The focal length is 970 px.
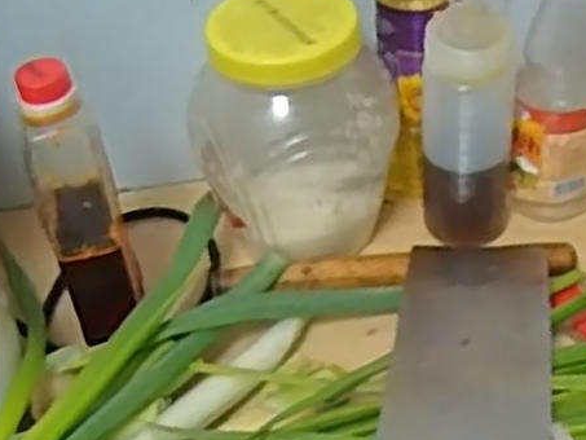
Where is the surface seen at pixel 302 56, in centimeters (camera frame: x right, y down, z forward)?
(0.5, -9.1, 53.7)

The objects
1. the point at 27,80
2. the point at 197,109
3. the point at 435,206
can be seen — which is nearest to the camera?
the point at 27,80

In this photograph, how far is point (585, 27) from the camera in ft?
2.04

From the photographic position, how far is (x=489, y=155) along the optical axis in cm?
61.5

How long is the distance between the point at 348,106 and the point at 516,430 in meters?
0.20

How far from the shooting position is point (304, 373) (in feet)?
1.87

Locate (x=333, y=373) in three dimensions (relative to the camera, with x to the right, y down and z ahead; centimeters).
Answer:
(2.4, 9.0, 57.0)

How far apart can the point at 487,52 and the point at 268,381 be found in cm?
23.1

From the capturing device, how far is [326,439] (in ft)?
1.67

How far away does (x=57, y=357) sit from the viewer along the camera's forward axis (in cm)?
58.1

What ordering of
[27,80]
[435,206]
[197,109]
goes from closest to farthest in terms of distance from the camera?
[27,80], [197,109], [435,206]

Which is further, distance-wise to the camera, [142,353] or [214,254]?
[214,254]

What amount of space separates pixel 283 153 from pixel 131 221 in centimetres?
14.5

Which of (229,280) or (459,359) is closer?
(459,359)

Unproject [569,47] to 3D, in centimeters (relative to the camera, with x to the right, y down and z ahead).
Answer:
(18.1, -11.3, 62.8)

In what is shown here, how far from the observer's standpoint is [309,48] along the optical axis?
0.54 metres

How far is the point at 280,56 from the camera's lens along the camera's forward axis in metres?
0.54

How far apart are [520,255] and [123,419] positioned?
10.44 inches

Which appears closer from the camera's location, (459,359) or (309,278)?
(459,359)

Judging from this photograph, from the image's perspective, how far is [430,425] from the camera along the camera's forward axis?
0.50m

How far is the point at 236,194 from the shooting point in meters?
0.61

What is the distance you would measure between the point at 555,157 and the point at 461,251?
0.286 feet

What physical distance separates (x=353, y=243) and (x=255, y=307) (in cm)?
8.4
